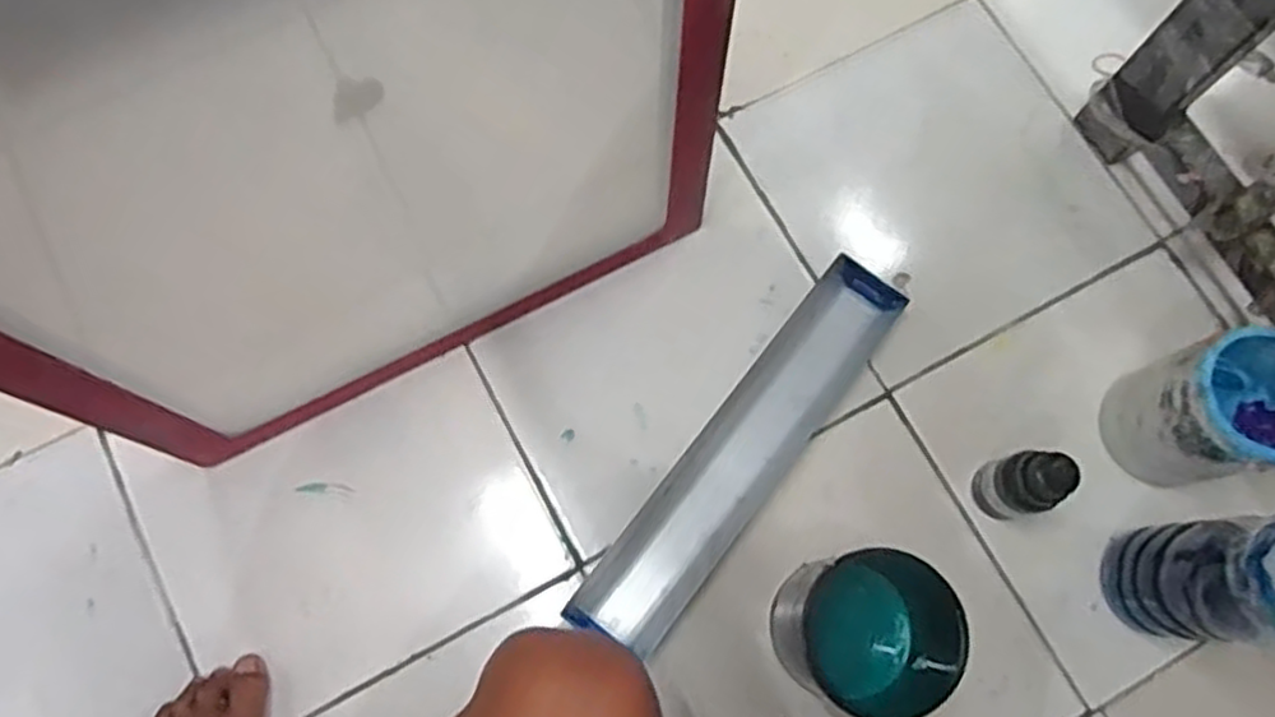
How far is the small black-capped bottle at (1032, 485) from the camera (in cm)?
67.4
